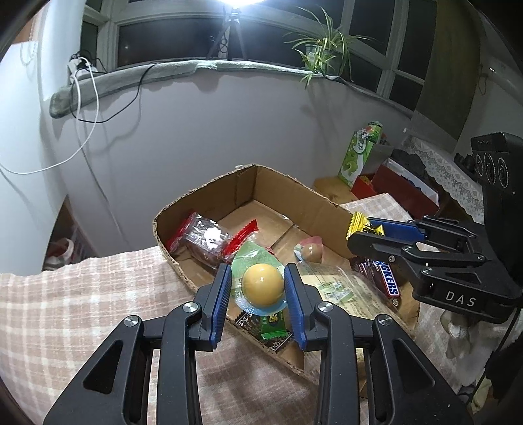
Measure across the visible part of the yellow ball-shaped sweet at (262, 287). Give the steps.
Physical size ≈ 2.6 cm
Opposite edges: (262, 263), (262, 307)
Apparent size = 307 - 263 = 44 px
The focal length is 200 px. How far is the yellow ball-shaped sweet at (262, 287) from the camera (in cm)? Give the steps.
Depth = focal length × physical size / apparent size = 200 × 2.6 / 44 = 11.8 cm
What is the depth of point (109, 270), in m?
0.18
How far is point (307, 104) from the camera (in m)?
0.56
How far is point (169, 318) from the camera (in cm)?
6.7
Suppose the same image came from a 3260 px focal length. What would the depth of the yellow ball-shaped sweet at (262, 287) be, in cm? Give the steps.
Depth = focal length × physical size / apparent size = 3260 × 2.6 / 44 = 192.6 cm
